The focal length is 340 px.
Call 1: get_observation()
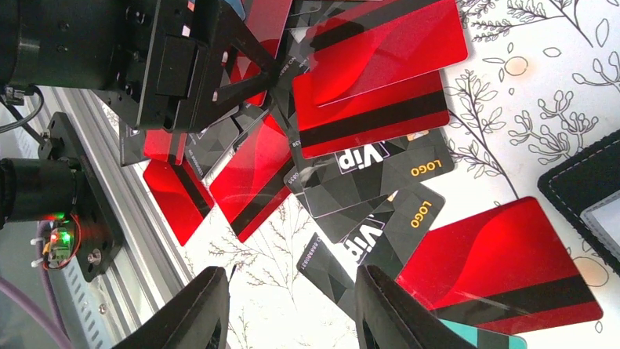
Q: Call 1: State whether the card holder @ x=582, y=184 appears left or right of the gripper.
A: Right
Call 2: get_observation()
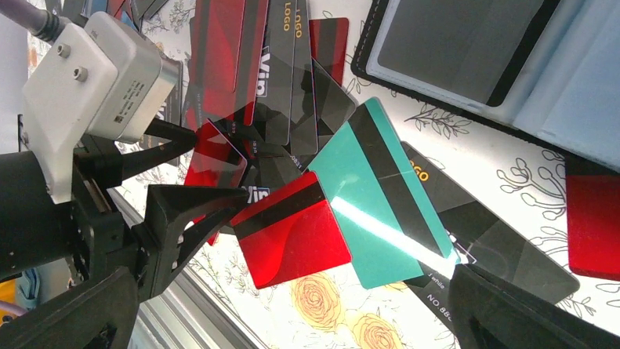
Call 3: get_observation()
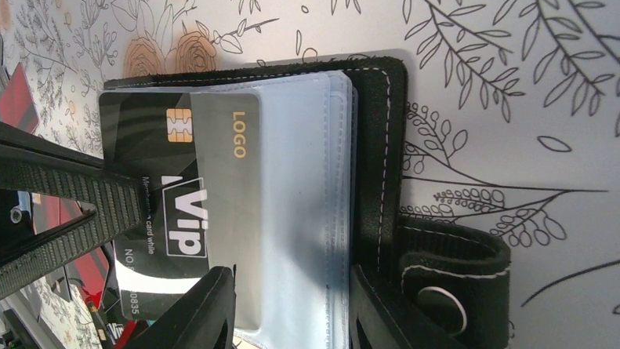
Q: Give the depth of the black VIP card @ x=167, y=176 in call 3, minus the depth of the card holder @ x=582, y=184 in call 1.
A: -2.0 centimetres
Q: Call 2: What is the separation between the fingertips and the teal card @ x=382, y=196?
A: 8.4 centimetres
